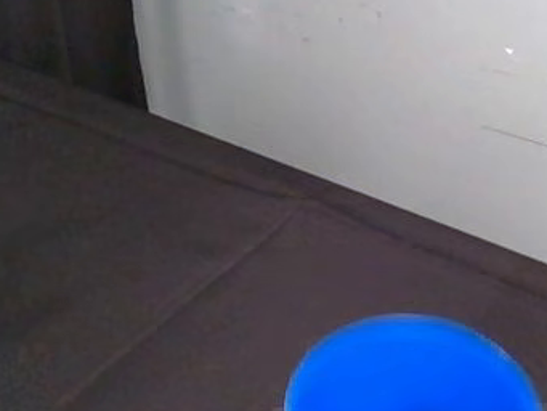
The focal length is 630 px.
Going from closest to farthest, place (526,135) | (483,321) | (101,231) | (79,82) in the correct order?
(483,321), (101,231), (526,135), (79,82)

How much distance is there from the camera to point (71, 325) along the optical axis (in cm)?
37.8

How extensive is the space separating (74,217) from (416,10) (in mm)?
418

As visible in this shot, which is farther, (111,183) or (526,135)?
(526,135)

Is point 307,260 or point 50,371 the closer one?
point 50,371

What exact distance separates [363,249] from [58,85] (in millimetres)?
384

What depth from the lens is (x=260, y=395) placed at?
329 millimetres

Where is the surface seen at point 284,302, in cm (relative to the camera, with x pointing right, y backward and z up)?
(0.8, -38.8, -5.9)

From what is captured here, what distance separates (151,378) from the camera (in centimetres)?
34.3

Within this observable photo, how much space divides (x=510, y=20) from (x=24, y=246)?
479 millimetres

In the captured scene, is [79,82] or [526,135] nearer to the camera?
[526,135]

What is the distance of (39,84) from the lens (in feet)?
2.171

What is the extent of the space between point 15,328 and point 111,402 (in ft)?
0.276

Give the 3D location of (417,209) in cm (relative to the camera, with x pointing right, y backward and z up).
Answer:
(18.5, -79.3, -0.5)

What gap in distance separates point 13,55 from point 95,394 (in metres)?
0.651

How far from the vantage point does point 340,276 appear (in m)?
0.404

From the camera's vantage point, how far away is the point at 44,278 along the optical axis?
16.28 inches

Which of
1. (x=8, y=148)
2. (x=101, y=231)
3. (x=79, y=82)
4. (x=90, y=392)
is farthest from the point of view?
(x=79, y=82)

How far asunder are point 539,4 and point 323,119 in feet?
1.059

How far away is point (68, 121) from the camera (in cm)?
59.4

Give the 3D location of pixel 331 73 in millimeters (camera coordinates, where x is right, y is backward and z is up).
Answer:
(73, -787, 163)

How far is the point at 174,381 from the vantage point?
0.340m

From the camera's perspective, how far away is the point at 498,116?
0.661m
